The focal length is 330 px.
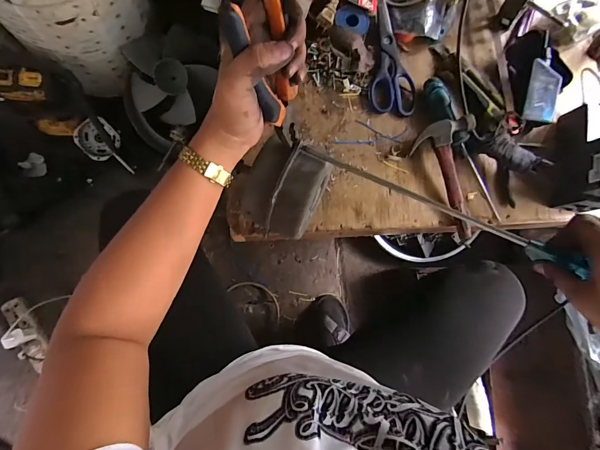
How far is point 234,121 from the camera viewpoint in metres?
0.262

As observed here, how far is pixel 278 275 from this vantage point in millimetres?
817

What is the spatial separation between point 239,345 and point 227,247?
30.7 centimetres

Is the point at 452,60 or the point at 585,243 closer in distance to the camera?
the point at 585,243

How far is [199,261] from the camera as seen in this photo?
55.4 cm

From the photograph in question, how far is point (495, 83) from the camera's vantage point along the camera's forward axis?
0.566 m

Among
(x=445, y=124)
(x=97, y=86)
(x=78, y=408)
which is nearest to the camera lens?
(x=78, y=408)

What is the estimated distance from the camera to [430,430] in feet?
0.859

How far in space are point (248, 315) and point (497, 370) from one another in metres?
0.598

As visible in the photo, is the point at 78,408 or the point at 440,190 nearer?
the point at 78,408

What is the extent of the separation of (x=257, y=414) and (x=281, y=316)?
558 mm

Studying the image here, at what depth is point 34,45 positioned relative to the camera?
0.581 metres

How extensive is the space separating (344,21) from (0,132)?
0.779 metres

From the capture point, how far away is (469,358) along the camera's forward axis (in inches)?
23.28

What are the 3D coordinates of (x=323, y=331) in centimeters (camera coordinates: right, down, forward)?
(5.1, 25.1, 77.3)

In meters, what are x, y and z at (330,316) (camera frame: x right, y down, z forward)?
(0.068, 0.216, 0.781)

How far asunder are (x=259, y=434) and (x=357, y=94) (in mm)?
490

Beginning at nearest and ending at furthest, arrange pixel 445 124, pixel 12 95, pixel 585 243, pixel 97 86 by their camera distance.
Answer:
pixel 585 243 → pixel 445 124 → pixel 12 95 → pixel 97 86

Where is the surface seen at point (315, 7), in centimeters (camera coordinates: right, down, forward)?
(2.2, -33.5, 51.9)

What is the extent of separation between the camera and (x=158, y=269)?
0.940ft

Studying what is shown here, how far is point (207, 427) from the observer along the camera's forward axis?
0.860 ft

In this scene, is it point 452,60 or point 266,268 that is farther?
point 266,268

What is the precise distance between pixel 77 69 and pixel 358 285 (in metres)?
0.784
